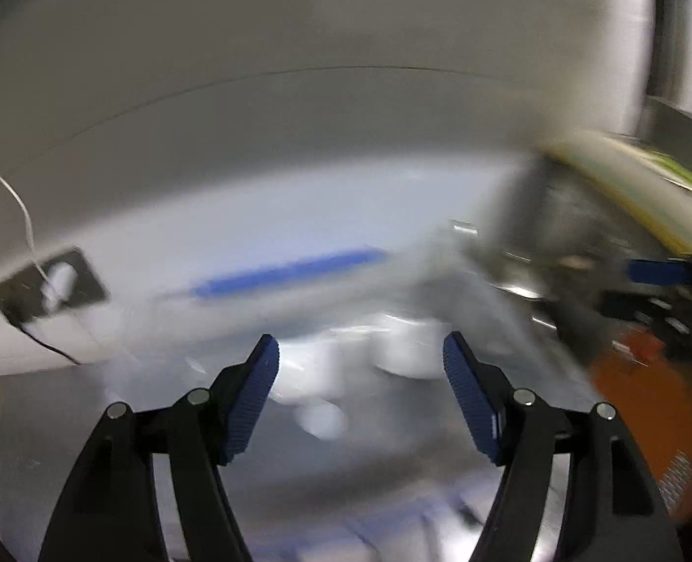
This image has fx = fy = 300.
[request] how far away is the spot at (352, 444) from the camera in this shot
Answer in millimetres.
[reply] 308 millimetres
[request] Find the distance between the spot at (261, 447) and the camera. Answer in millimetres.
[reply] 304 millimetres
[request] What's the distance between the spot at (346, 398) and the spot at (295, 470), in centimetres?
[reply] 11 centimetres
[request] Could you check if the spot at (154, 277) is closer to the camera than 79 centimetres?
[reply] Yes
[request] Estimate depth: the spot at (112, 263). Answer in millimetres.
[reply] 308 millimetres
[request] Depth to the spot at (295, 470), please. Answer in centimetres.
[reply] 28 centimetres
